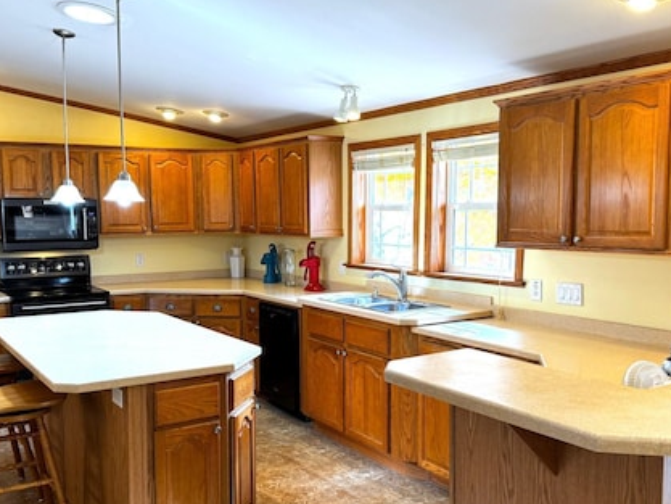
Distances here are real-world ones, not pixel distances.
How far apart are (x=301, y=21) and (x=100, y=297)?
2.97 metres

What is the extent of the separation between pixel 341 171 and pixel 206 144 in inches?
65.5

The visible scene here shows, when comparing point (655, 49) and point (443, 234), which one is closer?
point (655, 49)

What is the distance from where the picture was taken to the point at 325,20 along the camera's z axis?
3059mm

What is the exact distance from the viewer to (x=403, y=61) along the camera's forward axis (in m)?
3.55

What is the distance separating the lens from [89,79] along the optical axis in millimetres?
4792

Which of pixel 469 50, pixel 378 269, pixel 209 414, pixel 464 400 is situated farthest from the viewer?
pixel 378 269

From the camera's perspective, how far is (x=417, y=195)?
14.4 feet

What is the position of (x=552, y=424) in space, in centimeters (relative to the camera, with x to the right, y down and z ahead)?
(43, 34, 135)

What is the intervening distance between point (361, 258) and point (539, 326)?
168 cm

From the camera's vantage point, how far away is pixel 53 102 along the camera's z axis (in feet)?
17.9

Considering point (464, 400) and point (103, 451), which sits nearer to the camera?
point (464, 400)

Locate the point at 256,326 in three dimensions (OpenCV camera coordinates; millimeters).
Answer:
(-595, 559, 5050)

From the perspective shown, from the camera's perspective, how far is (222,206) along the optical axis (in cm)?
582

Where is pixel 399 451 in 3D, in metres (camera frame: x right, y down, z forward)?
(0.35, 1.10, 3.69)

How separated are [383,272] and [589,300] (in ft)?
5.15

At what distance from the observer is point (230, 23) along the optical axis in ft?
10.8

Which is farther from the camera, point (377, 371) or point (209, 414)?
point (377, 371)

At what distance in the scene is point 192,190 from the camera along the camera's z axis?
5.74m

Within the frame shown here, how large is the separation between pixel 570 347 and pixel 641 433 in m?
1.85

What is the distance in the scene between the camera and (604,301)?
333 cm

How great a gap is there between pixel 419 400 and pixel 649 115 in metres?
1.75

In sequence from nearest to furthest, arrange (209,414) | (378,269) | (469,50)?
(209,414)
(469,50)
(378,269)
